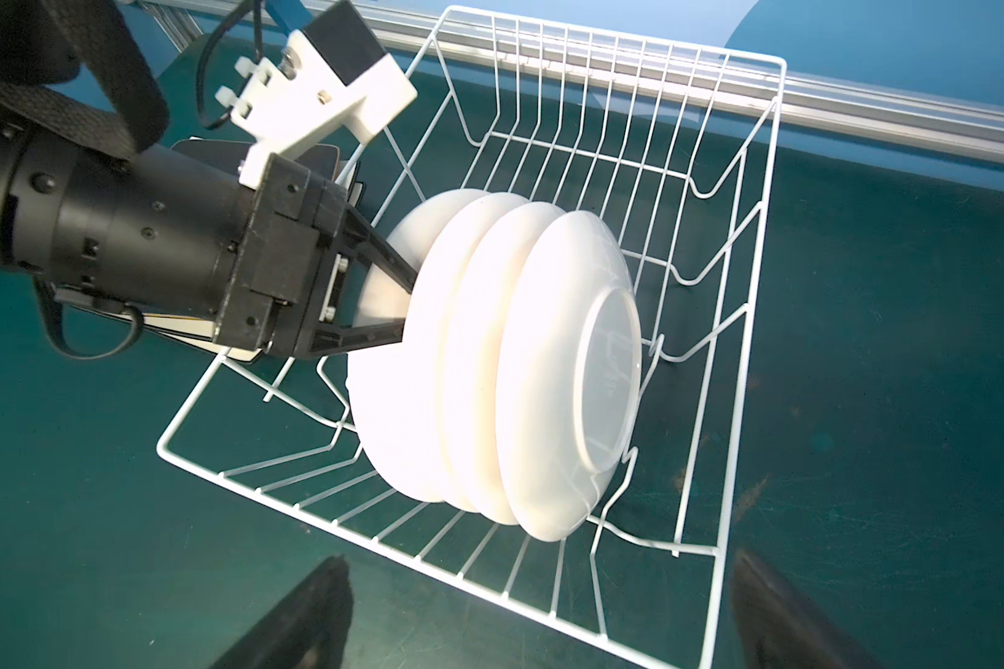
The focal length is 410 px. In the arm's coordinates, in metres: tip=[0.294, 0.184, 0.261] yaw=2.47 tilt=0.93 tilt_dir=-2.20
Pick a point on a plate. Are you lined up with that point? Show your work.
Plate: at (571, 349)
Where the gripper would land, going straight down: (542, 562)
Gap right in the picture ≈ 0.019 m
Gap up in the picture ≈ 0.097 m
Picture right, in the arm's axes = (cos(yaw), sin(yaw)) = (cos(2.47), sin(2.47)) = (-0.783, 0.622)
Picture up, in the arm's axes = (-sin(yaw), cos(yaw)) = (-0.622, -0.783)
Move = gap right × picture right + gap up × picture up = 0.019 × (-0.783, 0.622) + 0.097 × (-0.622, -0.783) = (-0.075, -0.064) m
New position = tip + move = (0.294, 0.184) + (-0.075, -0.064) = (0.219, 0.120) m
Length of the move = √((-0.075)² + (-0.064)²) = 0.099 m
Lined up (within 0.02 m)? 0.099 ≥ 0.02, so no
